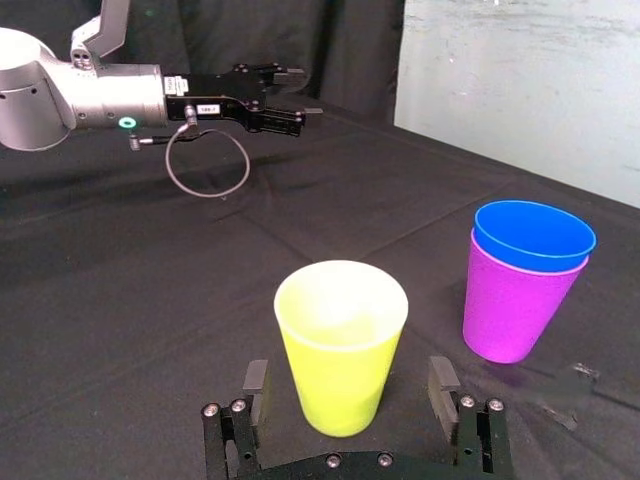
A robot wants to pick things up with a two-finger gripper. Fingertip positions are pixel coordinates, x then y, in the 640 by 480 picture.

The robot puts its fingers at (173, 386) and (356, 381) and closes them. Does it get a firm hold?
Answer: No

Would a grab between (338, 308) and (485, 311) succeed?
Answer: No

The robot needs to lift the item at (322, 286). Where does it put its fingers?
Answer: [[260, 339], [421, 344]]

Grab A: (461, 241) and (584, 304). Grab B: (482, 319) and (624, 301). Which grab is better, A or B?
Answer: A

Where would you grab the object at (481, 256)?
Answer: [[450, 247], [598, 290]]

